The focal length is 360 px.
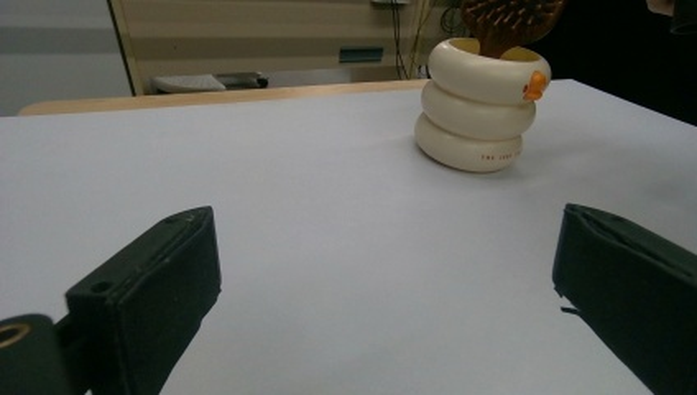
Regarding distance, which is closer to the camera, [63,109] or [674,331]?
[674,331]

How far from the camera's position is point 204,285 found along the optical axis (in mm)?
81

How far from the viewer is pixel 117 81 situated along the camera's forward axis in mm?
1198

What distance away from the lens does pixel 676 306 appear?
0.200 feet

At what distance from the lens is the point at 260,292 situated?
196 mm

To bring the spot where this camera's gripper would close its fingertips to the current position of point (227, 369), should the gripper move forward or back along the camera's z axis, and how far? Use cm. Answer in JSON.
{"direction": "forward", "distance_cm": 4.7}

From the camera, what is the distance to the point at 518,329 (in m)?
0.192

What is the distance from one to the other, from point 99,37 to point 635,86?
1.551 metres

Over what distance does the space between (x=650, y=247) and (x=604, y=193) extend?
30.9 centimetres

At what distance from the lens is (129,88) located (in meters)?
1.227

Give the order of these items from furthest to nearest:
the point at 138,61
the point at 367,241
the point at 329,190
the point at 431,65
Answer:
1. the point at 138,61
2. the point at 431,65
3. the point at 329,190
4. the point at 367,241

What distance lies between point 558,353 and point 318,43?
4.821 ft

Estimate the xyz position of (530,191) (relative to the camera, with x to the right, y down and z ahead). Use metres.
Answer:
(0.159, -0.004, 0.310)

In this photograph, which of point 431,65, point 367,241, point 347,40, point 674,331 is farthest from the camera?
point 347,40

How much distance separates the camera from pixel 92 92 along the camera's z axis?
117.9cm

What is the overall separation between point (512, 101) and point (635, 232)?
23.7 cm

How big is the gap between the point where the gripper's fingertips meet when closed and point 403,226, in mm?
146

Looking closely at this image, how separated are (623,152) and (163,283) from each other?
1.592ft

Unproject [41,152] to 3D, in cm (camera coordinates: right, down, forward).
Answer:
(-24.9, -3.6, 28.8)

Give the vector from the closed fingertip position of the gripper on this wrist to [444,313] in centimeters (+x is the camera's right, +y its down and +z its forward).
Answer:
(4.3, 5.8, 8.3)

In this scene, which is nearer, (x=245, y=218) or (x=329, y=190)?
(x=245, y=218)

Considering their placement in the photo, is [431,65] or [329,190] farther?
[431,65]

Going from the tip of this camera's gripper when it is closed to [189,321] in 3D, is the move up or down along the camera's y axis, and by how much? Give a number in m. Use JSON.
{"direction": "down", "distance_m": 0.020}

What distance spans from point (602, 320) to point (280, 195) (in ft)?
0.738

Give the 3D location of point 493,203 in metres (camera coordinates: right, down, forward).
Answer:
(0.119, 0.006, 0.290)

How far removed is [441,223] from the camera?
26.2 cm

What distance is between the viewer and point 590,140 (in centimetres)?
41.7
